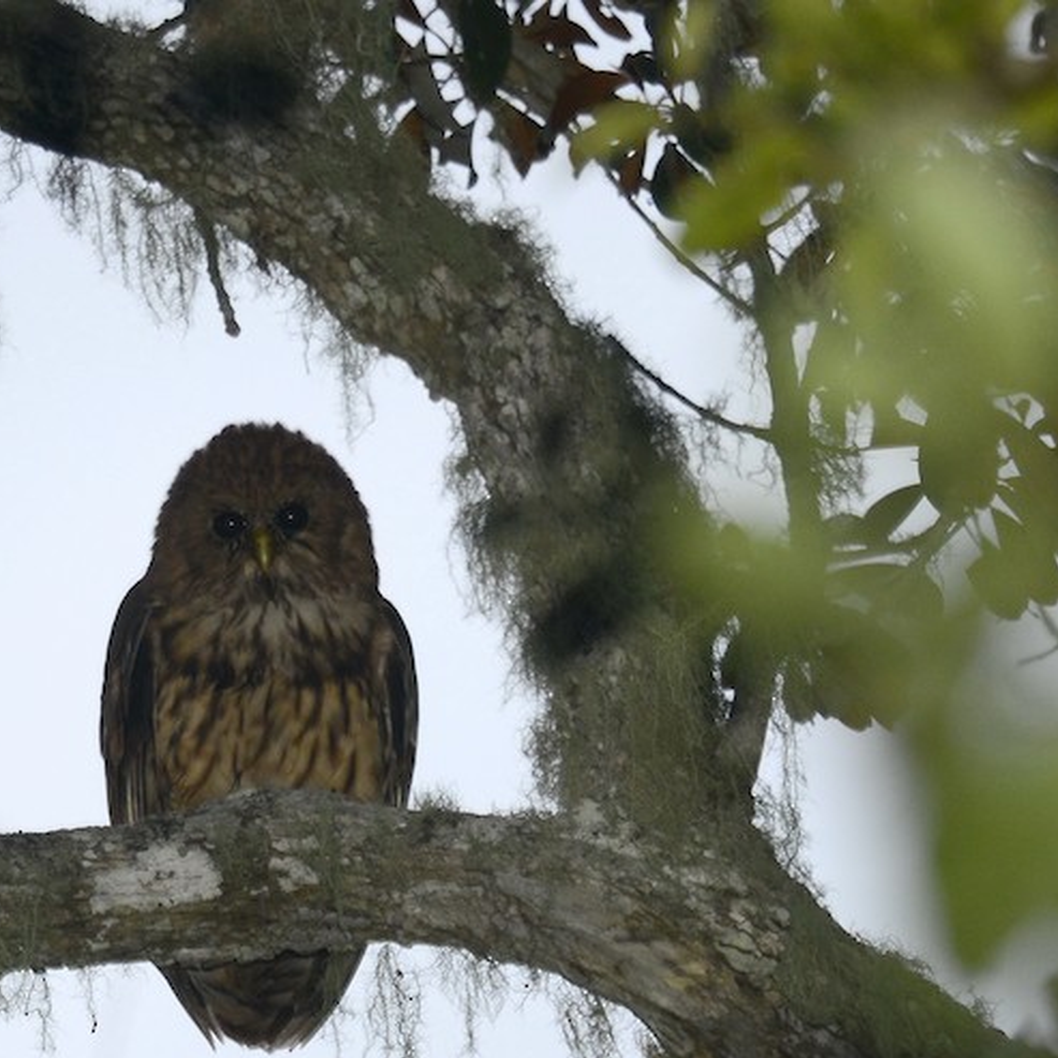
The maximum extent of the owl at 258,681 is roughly 0.33 m.
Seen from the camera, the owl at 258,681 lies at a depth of 1.95 m.
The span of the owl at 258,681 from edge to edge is 0.16 m.
